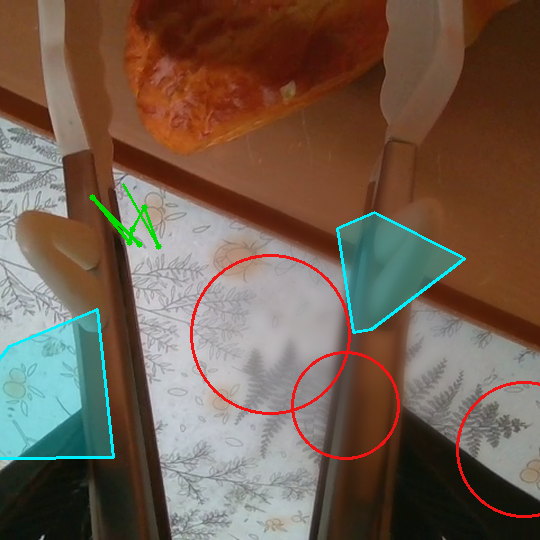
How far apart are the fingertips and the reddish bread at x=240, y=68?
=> 11 cm
